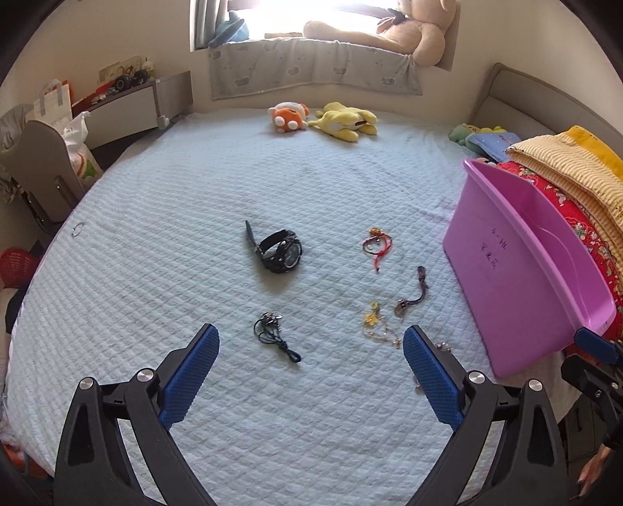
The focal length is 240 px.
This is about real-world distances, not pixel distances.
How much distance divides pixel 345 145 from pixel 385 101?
73.0 cm

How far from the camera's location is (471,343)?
29.8cm

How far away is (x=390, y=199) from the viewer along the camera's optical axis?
53.5 centimetres

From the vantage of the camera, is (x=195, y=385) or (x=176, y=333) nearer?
(x=195, y=385)

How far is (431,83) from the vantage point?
3.298 ft

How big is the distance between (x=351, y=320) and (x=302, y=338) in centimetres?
7.4

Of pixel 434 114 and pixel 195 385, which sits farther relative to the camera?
pixel 434 114

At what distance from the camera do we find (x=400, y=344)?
304 mm

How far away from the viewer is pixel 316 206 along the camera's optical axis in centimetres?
49.5

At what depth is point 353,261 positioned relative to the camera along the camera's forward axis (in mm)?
394

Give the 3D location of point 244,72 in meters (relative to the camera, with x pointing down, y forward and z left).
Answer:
(-0.957, 0.907, 0.343)

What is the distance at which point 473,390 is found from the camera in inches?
2.34

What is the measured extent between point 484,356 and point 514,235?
19.4 centimetres

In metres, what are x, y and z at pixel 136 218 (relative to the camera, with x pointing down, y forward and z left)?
(-0.095, 0.432, 0.398)

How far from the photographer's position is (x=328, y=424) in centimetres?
22.7

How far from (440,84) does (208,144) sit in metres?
1.357

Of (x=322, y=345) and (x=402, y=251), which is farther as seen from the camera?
(x=402, y=251)
